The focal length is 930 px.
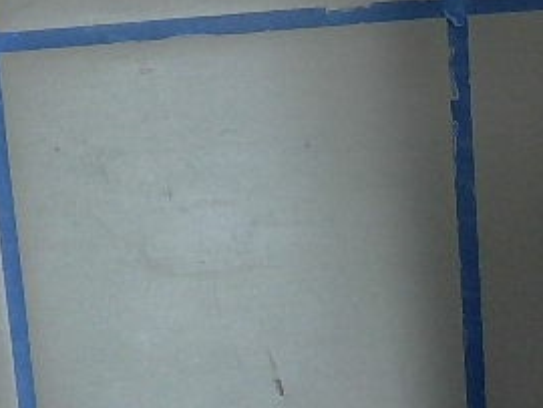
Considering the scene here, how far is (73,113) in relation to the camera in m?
0.48

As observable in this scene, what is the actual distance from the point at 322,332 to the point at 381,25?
6.46 inches

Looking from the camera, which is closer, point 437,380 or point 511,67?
point 511,67

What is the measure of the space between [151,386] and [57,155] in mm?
135

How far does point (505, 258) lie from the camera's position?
487 mm

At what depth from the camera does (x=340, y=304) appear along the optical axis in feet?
1.63

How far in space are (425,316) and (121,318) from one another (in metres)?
0.16

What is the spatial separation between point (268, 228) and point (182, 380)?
97 mm

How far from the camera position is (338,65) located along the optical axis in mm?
467

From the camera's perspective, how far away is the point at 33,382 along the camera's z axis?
1.697 feet

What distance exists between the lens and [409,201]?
483mm

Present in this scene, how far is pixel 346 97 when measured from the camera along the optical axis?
47.1cm

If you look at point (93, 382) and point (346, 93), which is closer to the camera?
point (346, 93)

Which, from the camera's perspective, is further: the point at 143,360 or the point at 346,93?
the point at 143,360

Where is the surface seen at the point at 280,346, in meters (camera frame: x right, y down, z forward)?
(0.005, 0.075, 0.505)

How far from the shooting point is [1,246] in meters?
0.50

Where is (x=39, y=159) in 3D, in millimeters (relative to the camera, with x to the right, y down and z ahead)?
(-122, -23, 487)

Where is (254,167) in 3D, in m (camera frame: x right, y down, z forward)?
(-0.009, -0.019, 0.482)

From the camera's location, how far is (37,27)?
18.50 inches

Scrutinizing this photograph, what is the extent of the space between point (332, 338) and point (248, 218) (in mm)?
78

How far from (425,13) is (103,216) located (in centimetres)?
19.6
